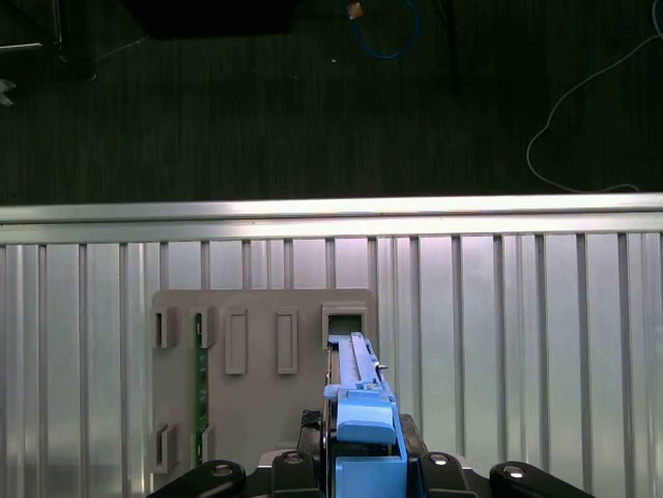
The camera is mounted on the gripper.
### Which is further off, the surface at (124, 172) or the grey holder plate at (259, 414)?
The surface at (124, 172)

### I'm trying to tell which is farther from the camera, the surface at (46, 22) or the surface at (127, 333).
The surface at (46, 22)

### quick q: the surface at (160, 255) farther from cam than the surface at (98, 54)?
Nope

